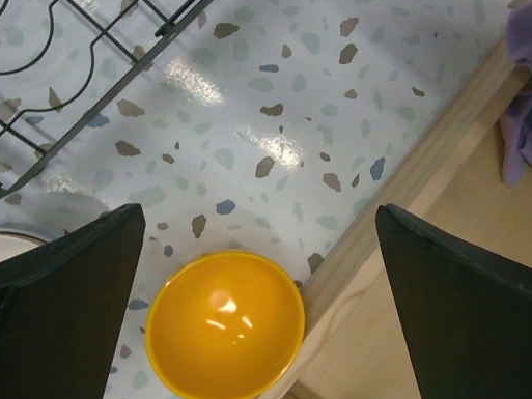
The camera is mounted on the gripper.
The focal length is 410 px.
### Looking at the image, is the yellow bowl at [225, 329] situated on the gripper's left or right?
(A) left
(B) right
(A)

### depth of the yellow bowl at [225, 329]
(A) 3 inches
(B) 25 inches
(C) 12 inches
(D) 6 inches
(C)

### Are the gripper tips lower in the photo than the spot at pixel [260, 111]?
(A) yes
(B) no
(A)

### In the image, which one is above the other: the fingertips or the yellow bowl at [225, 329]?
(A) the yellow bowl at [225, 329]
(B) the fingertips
(B)

